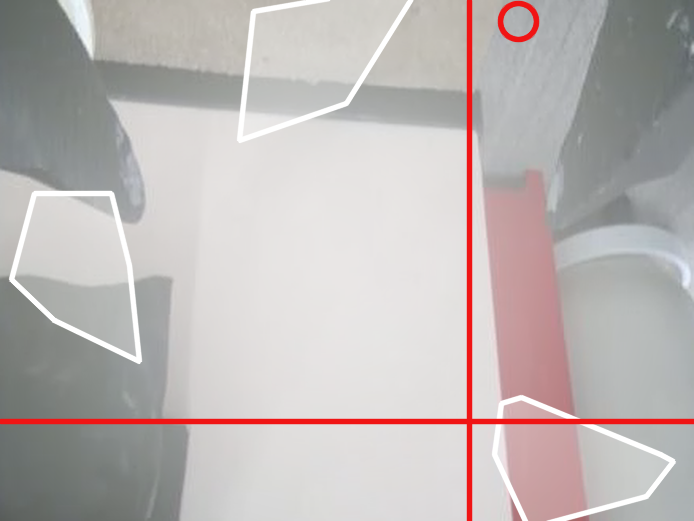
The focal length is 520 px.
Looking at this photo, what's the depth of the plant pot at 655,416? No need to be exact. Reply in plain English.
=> The plant pot at 655,416 is at a depth of 83 cm.
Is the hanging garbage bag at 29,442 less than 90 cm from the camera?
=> Yes.
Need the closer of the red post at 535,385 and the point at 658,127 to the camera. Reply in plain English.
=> Between the red post at 535,385 and the point at 658,127, the one more in the foreground is the point at 658,127.
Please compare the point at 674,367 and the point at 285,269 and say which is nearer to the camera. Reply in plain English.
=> Comparing the point at 674,367 with the point at 285,269, the nearer to the camera is the point at 285,269.
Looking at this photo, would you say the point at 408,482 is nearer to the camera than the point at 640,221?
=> Yes.
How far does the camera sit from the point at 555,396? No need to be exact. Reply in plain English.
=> Relative to the camera, the point at 555,396 sits at a depth of 80 cm.
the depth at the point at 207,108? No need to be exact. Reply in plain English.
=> Looking through the camera, the point at 207,108 is about 78 cm away.
